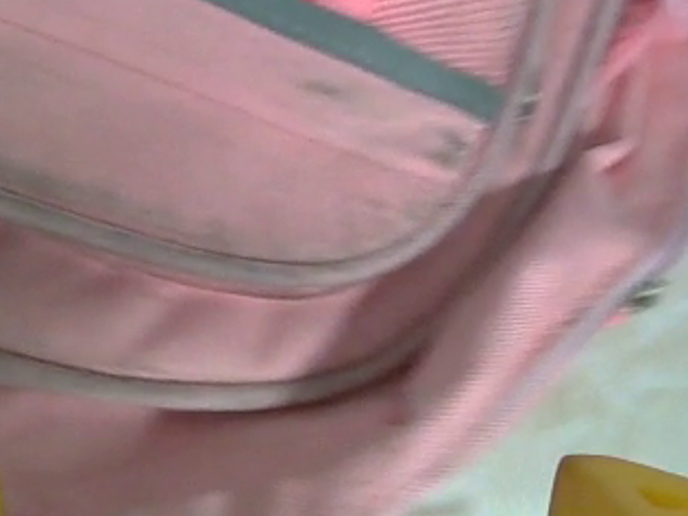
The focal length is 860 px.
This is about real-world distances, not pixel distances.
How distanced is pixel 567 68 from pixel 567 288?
0.05 metres

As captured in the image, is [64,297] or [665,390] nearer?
[64,297]

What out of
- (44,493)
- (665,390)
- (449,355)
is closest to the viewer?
(44,493)

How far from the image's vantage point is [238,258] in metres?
0.15

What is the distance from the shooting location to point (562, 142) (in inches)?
7.67

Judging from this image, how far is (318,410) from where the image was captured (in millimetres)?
164

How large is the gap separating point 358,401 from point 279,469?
2.0 centimetres

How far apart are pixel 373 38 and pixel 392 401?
0.230ft

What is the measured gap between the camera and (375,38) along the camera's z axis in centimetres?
16.5

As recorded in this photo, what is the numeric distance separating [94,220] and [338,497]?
6.7cm

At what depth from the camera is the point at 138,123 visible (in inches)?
5.78

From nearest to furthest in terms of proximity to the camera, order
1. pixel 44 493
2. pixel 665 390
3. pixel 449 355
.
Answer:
pixel 44 493 → pixel 449 355 → pixel 665 390

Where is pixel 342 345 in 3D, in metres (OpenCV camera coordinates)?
(0.000, 0.016, 0.166)

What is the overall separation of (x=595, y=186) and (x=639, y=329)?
2.88 inches

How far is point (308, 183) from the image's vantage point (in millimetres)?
158

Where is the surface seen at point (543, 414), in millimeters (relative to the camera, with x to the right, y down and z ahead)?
(53, 42, 239)

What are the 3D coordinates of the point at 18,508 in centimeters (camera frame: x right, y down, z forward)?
(-5.2, 4.0, 13.7)

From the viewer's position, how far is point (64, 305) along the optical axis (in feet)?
0.47

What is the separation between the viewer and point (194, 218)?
0.491ft

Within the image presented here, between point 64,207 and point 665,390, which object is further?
point 665,390

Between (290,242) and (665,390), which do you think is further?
(665,390)

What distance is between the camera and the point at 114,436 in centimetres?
14.9
